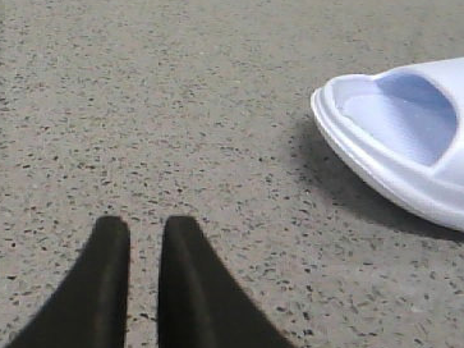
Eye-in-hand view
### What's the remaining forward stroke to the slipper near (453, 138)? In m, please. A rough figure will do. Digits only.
0.12

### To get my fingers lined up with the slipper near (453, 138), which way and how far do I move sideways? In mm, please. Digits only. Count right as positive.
+119

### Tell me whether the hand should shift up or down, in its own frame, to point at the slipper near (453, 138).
down

